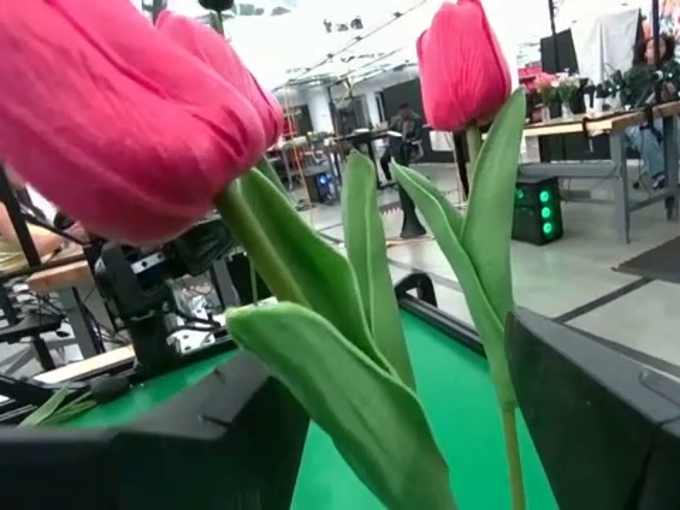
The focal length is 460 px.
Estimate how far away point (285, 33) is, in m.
5.27
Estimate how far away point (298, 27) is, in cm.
525.0
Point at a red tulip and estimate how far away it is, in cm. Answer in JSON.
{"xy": [463, 71], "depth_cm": 15.7}
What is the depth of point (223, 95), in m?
0.08
